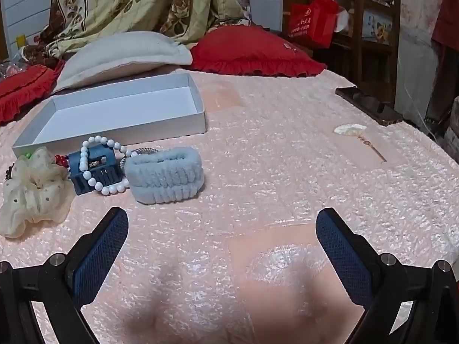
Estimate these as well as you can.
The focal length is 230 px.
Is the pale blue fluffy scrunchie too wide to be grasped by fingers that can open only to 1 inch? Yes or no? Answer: Yes.
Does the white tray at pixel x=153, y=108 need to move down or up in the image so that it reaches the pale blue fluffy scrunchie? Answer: down
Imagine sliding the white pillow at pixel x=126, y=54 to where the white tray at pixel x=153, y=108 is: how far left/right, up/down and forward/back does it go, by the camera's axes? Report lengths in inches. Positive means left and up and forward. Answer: [-4.7, -6.6, -4.8]
